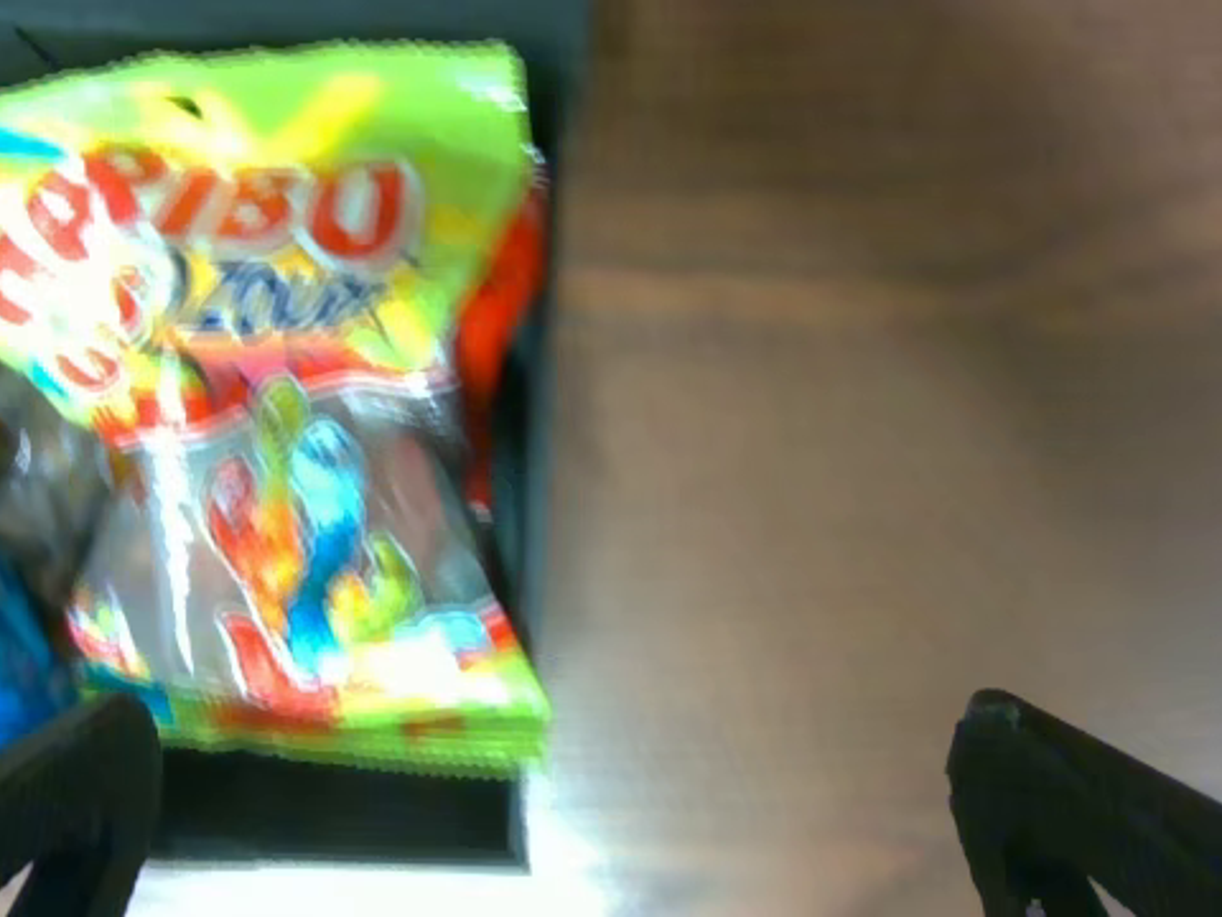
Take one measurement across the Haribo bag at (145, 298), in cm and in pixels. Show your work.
True size ≈ 13.1 cm
Endpoints: (140, 61), (155, 698)
Size in the image = √((155 − 140)² + (698 − 61)²) = 637 px
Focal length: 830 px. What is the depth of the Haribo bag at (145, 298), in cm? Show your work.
Distance from the camera = focal length × true size ÷ size in the image = 830 × 13.1 ÷ 637 = 17.1 cm
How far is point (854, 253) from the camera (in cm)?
26.7
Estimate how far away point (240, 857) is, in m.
0.185
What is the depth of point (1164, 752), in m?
0.282
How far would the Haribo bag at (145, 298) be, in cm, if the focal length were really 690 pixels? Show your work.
Distance from the camera = focal length × true size ÷ size in the image = 690 × 13.1 ÷ 637 = 14.2 cm
